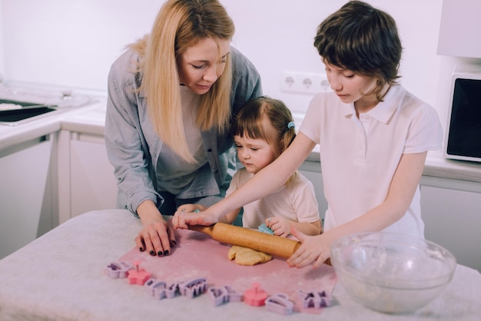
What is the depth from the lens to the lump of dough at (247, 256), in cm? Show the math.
Edge pixels: (228, 250), (269, 260)
Real span across the view ≈ 9.0 cm
Span in pixels = sqrt((269 - 228)^2 + (260 - 250)^2) = 42 px
Focal length ≈ 560 px
Depth = focal length * real span / span in pixels = 560 * 9.0 / 42 = 120.0 cm
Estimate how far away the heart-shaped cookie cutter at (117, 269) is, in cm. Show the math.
Edge pixels: (105, 268), (133, 267)
Real span across the view ≈ 5.6 cm
Span in pixels = sqrt((133 - 105)^2 + (268 - 267)^2) = 28 px
Depth = focal length * real span / span in pixels = 560 * 5.6 / 28 = 112.0 cm
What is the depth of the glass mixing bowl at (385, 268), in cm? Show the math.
Edge pixels: (331, 258), (453, 276)
Real span across the view ≈ 24.1 cm
Span in pixels = sqrt((453 - 331)^2 + (276 - 258)^2) = 123 px
Depth = focal length * real span / span in pixels = 560 * 24.1 / 123 = 109.7 cm
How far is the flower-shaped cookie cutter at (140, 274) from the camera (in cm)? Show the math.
Edge pixels: (143, 268), (129, 283)
Real span across the view ≈ 3.9 cm
Span in pixels = sqrt((143 - 129)^2 + (283 - 268)^2) = 21 px
Depth = focal length * real span / span in pixels = 560 * 3.9 / 21 = 104.0 cm
